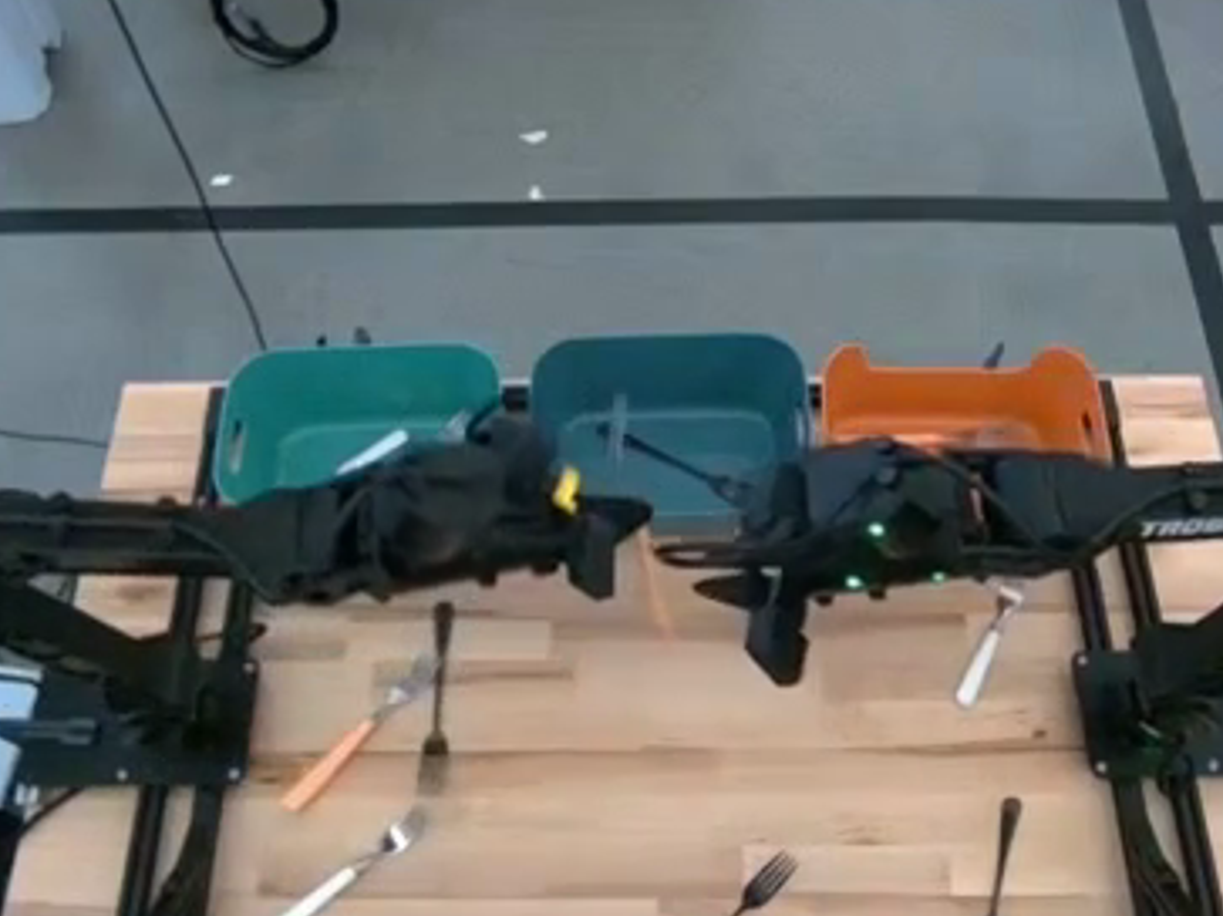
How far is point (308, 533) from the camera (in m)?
0.705
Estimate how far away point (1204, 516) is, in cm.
64.5
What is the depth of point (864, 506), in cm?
63.7
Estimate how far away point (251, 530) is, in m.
0.699
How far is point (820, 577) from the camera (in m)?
0.740
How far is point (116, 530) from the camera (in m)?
0.674
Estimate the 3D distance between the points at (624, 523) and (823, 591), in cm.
16.4
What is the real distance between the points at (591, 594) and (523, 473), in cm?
10.0
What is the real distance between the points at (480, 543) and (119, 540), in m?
0.228
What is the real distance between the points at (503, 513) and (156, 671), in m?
0.360
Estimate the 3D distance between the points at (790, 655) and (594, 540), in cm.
15.1
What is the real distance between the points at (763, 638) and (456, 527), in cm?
21.2
